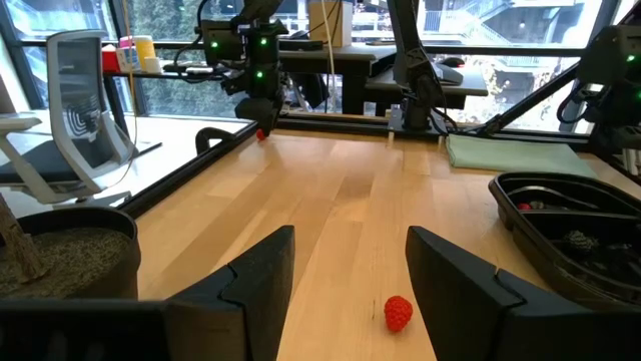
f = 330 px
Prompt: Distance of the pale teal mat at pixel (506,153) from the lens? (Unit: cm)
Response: approx. 64.5 centimeters

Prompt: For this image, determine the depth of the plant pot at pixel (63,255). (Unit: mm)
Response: approx. 234 millimeters

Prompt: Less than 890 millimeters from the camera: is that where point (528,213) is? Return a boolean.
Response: true

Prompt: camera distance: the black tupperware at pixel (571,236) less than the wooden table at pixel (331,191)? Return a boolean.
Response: true

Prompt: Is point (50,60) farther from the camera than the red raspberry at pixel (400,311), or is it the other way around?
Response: point (50,60)

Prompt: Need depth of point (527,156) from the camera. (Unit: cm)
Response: approx. 63.0 centimeters

